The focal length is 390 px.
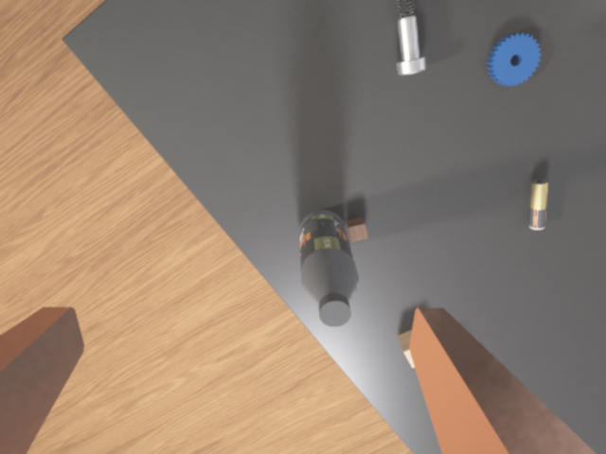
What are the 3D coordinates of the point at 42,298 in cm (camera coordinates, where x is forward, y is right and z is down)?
(144.4, -95.6, 26.2)

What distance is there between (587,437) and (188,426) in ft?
5.011

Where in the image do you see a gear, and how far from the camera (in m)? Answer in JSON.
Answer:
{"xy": [523, 62], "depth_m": 0.441}

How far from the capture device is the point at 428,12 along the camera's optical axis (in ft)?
1.403

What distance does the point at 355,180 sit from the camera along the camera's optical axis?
506 mm

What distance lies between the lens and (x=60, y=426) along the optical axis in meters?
1.722

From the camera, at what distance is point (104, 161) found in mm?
1236

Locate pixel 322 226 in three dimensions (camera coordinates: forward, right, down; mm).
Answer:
(475, 23, -1)

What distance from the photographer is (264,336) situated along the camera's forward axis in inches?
60.65

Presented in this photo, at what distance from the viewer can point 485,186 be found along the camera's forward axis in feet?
1.684

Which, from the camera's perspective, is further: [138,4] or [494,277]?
[494,277]

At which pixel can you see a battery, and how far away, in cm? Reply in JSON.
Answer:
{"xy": [538, 204], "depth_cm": 50.7}

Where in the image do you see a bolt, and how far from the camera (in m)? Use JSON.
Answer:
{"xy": [409, 41], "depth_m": 0.416}

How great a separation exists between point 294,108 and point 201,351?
1329 mm

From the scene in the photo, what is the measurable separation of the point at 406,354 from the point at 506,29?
1.438 ft

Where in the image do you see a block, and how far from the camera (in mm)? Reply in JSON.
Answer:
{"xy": [357, 229], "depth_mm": 510}

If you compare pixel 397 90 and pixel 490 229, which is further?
pixel 490 229

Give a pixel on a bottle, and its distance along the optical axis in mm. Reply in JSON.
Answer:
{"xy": [328, 266], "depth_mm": 399}

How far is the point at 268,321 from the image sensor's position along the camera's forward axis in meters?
1.510

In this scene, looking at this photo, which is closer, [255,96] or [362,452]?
[255,96]

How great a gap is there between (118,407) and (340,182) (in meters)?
1.663

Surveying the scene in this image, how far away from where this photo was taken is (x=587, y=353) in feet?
2.092
